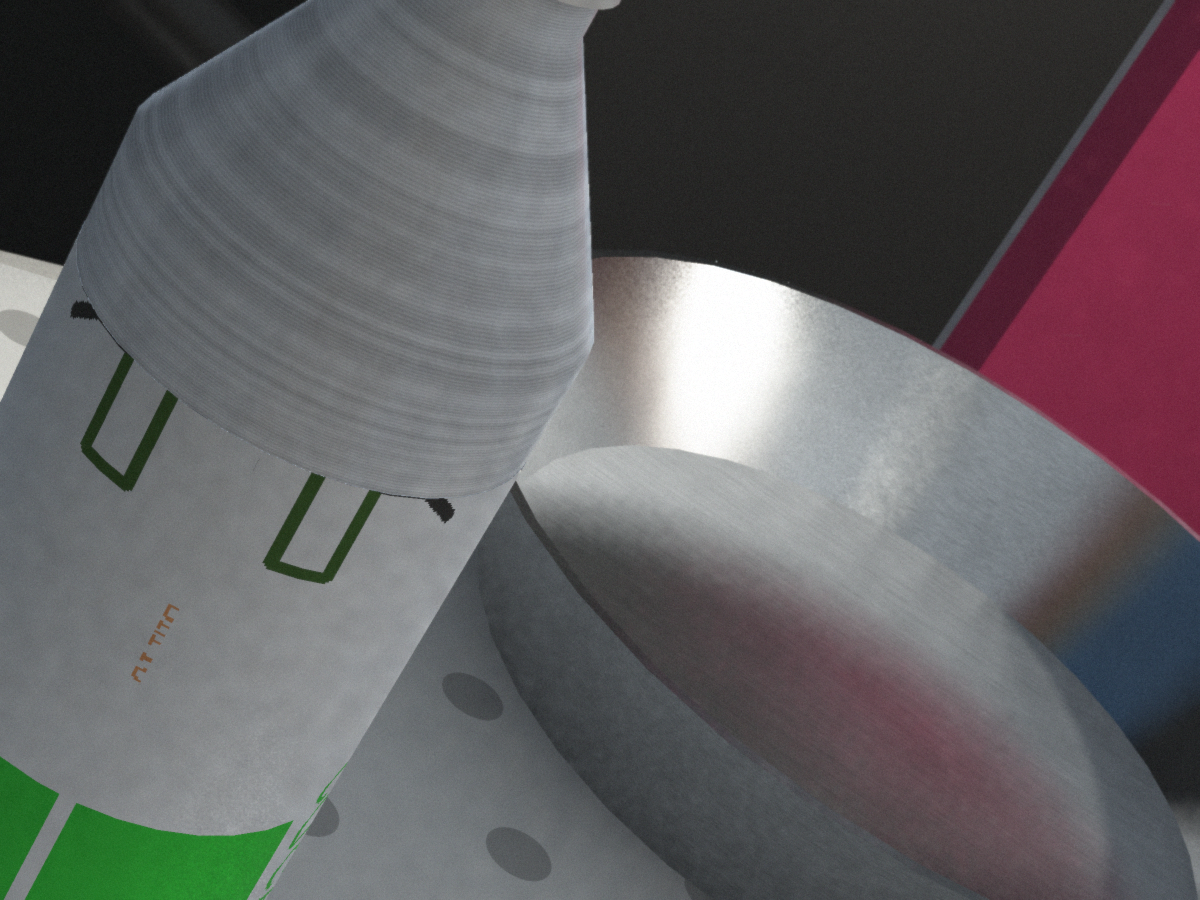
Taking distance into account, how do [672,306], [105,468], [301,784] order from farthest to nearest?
[672,306] > [301,784] > [105,468]

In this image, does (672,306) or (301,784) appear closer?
(301,784)

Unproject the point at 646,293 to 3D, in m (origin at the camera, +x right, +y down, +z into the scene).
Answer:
(0.012, -0.039, 0.619)

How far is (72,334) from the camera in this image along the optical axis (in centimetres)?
33.0

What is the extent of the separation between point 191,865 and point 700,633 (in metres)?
0.23

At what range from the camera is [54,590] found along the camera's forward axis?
33.6cm

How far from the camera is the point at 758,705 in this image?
554 mm

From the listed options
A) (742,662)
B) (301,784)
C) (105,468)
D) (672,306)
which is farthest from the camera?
(672,306)

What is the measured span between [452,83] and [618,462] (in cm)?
30.7

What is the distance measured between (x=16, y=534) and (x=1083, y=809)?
1.066 ft

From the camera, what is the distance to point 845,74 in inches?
38.36

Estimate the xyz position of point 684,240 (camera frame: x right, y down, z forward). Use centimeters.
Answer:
(3.4, -8.4, 100.0)

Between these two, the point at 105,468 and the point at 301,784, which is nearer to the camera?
the point at 105,468

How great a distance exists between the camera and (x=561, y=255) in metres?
0.33

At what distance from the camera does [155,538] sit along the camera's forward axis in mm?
327

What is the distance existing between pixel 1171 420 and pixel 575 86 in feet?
4.88

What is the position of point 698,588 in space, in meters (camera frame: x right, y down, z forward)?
(0.023, 0.032, 0.583)

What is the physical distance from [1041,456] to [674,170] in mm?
347

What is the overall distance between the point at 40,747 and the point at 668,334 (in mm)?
306

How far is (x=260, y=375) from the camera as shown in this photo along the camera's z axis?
1.031 ft

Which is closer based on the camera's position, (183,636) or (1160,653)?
(183,636)

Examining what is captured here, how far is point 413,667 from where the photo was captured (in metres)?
0.51

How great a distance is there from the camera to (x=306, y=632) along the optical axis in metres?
0.34
